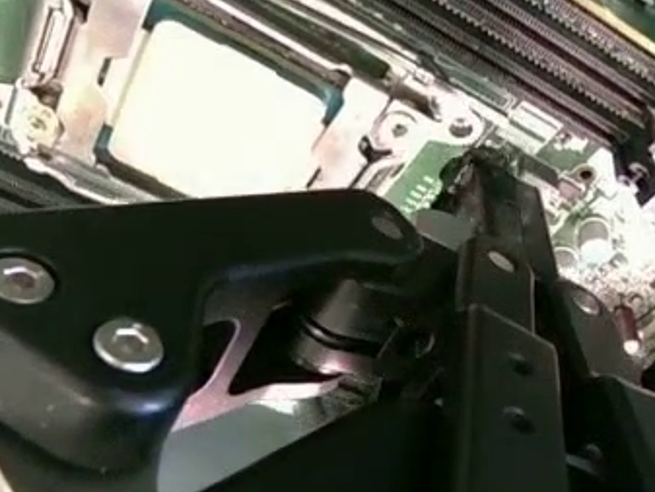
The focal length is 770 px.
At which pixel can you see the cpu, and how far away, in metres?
[220,111], 0.172 metres

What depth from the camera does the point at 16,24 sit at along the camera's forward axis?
176mm

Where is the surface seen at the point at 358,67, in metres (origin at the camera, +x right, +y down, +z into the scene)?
(0.007, -0.038, 0.164)

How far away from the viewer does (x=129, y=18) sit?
0.161 metres

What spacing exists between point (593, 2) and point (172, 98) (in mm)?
94

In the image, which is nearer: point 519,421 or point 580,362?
point 519,421

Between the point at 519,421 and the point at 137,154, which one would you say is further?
the point at 137,154

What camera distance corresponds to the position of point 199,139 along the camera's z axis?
17.9cm

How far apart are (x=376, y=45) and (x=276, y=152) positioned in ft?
0.115

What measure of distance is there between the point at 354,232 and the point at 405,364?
2.1cm

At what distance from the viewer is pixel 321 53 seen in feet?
0.529

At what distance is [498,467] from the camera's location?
0.243ft

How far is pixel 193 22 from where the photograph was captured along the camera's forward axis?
0.524 feet

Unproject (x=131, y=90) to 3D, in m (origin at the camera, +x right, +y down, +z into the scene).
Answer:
(-0.042, -0.033, 0.173)

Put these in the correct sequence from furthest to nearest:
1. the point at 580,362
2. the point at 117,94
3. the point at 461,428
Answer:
1. the point at 117,94
2. the point at 580,362
3. the point at 461,428

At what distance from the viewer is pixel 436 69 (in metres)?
0.164

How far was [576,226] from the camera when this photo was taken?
0.613 ft

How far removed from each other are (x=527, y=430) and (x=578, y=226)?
11.5 cm
